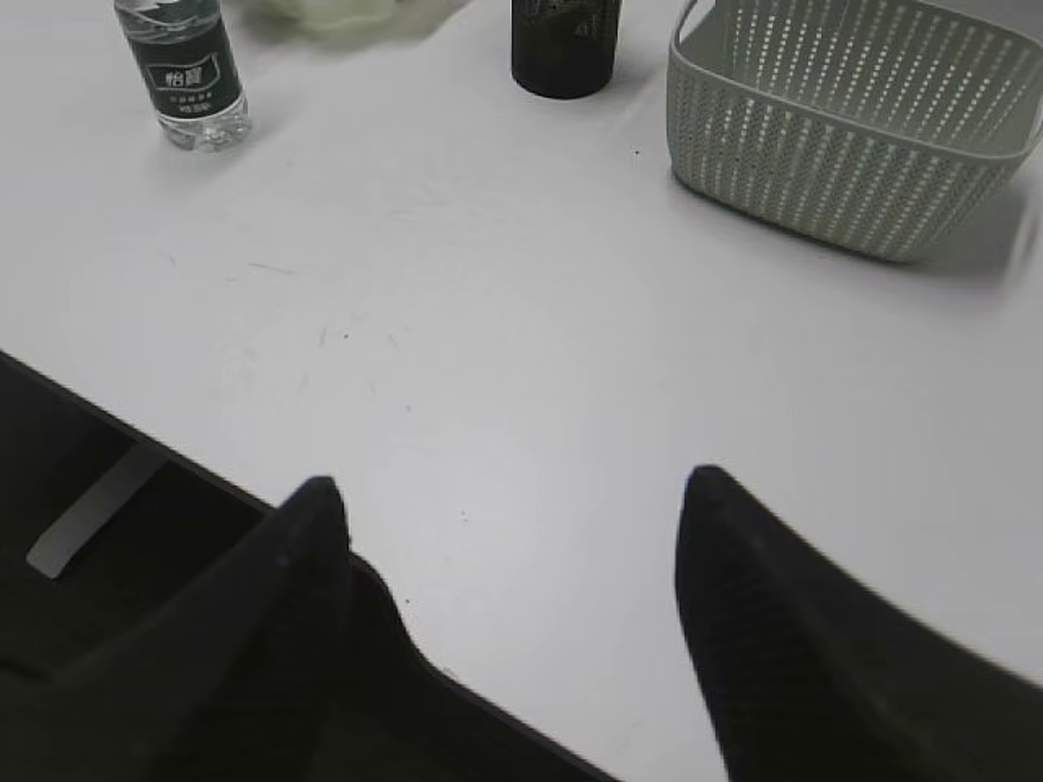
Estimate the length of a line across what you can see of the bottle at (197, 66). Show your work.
Real size ~ 5.4 cm
Opposite edges: (145, 81), (231, 57)
Apparent size = sqrt((231 - 145)**2 + (81 - 57)**2) = 89 px
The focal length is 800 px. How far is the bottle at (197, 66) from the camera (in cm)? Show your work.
Distance = focal length * real size / apparent size = 800 * 5.4 / 89 = 48.5 cm
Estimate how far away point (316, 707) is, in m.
0.10
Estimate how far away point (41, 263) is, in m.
0.47
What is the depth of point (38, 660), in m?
1.05
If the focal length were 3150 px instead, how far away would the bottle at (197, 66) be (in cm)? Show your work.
Distance = focal length * real size / apparent size = 3150 * 5.4 / 89 = 191.1 cm
